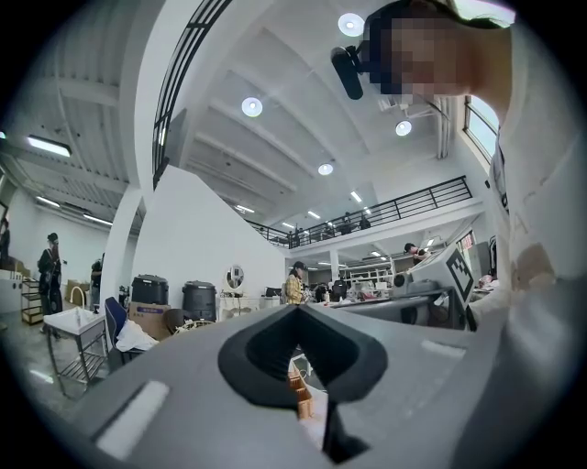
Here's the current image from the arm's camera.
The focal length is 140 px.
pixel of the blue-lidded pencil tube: no blue-lidded pencil tube visible
the spot at (194,251) distance to camera: 2.6 m
the spot at (266,302) / the spot at (179,243) distance: 2.4 m
